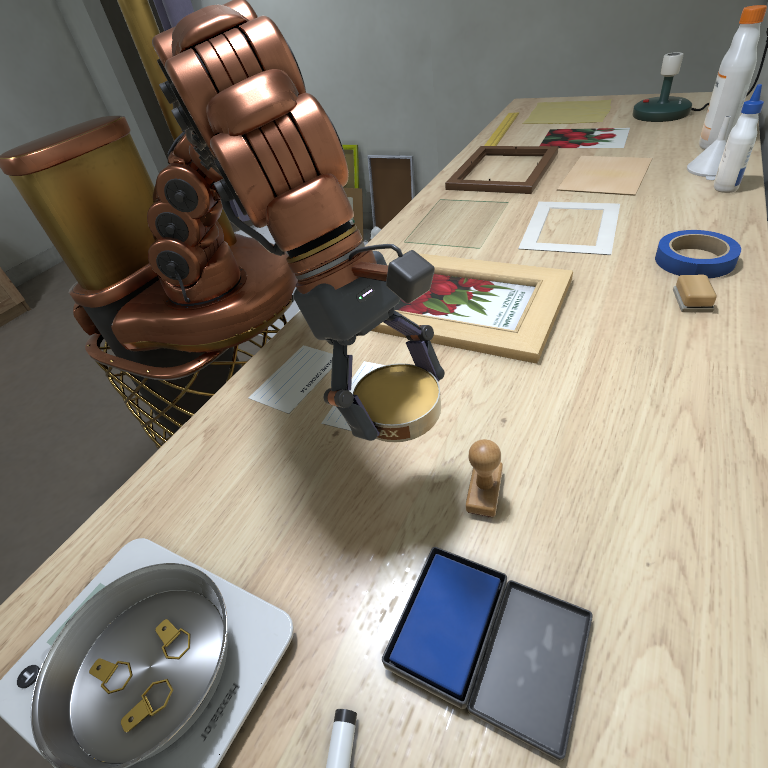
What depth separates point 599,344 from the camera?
653 mm

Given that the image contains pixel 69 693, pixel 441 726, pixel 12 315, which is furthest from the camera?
pixel 12 315

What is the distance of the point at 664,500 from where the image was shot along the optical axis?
47.2 centimetres

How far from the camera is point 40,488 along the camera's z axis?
1770 millimetres

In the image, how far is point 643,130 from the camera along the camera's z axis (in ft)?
4.029

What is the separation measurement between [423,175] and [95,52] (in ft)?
7.748

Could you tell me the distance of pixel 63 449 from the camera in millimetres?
1908

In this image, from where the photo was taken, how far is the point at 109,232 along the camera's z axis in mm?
984

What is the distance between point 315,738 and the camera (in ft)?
1.206

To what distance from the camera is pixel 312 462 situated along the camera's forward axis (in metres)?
0.570

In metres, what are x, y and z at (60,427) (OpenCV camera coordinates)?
(-1.362, 0.183, 2.011)

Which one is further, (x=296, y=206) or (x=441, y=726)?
(x=441, y=726)

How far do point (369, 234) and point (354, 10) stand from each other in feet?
3.589

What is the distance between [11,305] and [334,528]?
3118 millimetres

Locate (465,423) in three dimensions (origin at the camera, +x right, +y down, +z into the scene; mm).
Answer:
(99, 48, 582)

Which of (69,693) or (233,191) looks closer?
(233,191)

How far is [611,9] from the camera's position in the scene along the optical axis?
1.825 metres

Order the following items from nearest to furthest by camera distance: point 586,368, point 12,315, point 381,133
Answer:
point 586,368
point 381,133
point 12,315

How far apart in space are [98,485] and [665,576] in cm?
185.5

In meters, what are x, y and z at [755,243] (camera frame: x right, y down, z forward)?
(0.606, -0.229, 0.779)

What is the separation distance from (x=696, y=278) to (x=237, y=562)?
0.712 metres

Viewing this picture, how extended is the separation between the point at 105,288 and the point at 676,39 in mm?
2160

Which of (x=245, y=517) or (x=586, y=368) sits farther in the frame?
(x=586, y=368)
